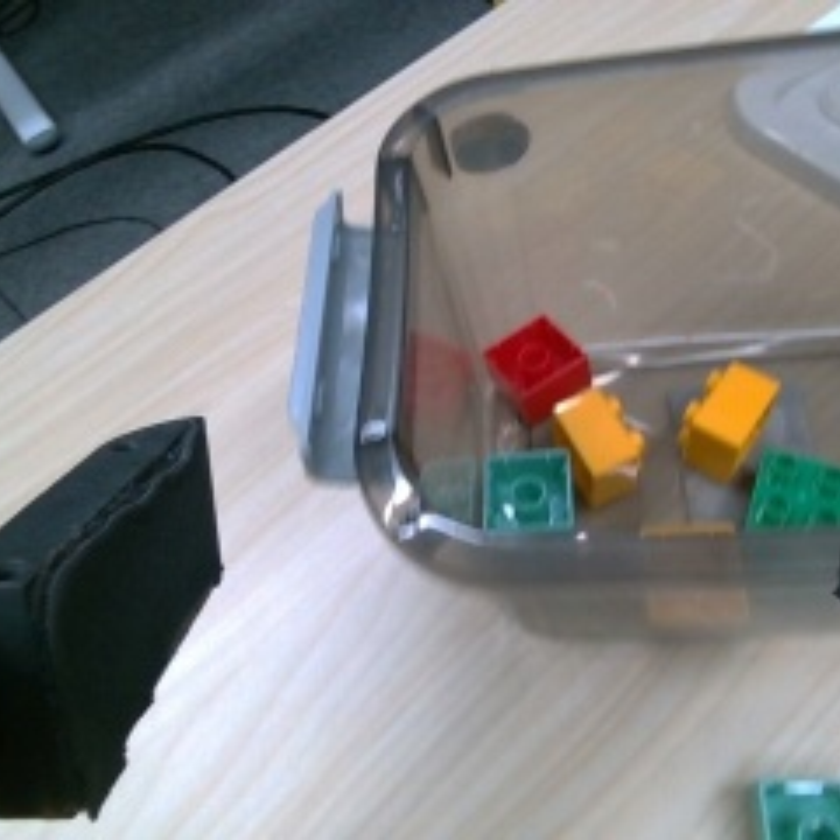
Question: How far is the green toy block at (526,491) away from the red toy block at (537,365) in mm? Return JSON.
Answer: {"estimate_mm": 55}

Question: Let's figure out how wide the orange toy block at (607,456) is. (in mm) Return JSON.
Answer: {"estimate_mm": 24}

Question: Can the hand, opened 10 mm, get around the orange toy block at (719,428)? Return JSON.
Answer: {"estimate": false}

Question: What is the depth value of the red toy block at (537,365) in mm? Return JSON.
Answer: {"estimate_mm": 308}

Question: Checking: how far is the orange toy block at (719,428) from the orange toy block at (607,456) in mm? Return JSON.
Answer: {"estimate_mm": 40}

